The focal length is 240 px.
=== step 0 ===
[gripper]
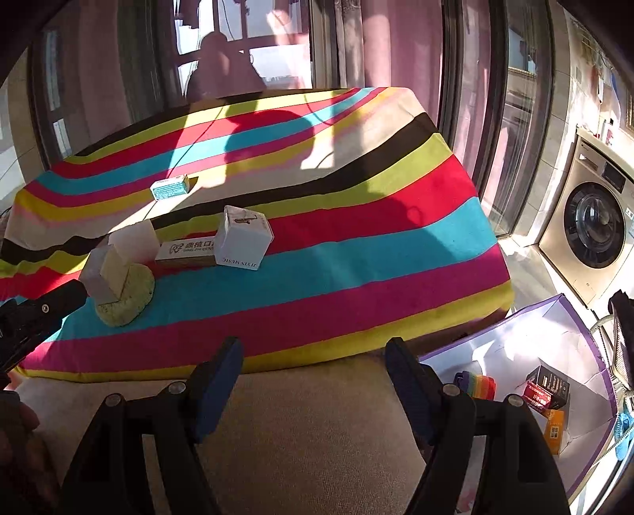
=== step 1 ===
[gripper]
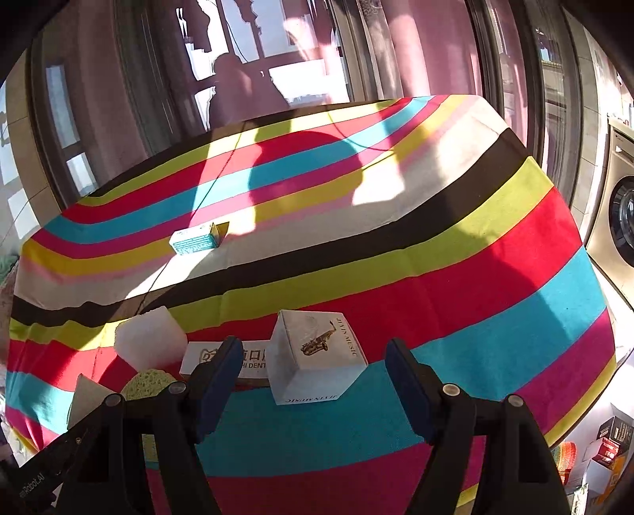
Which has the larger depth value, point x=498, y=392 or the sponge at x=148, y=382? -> sponge at x=148, y=382
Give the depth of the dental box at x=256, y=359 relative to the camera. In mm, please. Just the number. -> 148
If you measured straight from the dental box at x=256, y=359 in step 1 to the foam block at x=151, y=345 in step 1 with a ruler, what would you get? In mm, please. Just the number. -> 89
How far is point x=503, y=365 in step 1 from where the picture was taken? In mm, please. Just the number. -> 117
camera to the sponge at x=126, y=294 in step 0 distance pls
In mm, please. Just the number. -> 181
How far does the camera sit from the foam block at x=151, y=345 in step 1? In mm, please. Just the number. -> 154
